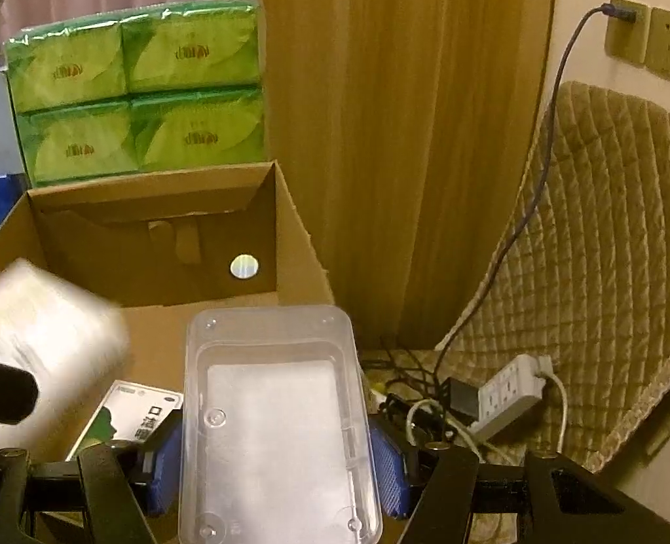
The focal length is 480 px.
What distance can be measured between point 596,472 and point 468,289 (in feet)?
1.623

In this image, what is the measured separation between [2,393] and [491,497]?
0.417 feet

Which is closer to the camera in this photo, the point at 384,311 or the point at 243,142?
the point at 243,142

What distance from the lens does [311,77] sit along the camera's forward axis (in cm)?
66.9

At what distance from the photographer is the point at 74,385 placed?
15.0cm

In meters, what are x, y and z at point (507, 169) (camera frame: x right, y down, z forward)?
(0.309, -0.184, 0.828)

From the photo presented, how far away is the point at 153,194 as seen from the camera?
36.4cm

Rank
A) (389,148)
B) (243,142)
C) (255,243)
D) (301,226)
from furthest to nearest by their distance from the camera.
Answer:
(389,148) → (243,142) → (255,243) → (301,226)

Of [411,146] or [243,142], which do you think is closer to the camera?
[243,142]

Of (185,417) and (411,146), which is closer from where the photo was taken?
(185,417)

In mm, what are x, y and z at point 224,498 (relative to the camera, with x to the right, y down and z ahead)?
(-26, 54, 106)

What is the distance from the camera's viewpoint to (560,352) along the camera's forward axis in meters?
0.631

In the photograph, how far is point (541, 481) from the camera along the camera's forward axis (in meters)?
0.077

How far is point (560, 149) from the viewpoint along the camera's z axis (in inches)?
25.24

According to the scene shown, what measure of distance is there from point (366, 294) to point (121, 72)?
61.0 centimetres

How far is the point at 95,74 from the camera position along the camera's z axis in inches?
16.16

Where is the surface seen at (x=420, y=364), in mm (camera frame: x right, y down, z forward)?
(150, 158, 831)

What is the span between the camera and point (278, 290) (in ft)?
1.429

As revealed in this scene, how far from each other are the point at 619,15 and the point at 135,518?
2.394 ft

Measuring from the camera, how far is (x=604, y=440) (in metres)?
0.513

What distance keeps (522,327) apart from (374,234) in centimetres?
29.5

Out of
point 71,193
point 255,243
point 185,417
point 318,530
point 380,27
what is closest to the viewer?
point 318,530

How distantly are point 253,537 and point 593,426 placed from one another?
1.875 ft
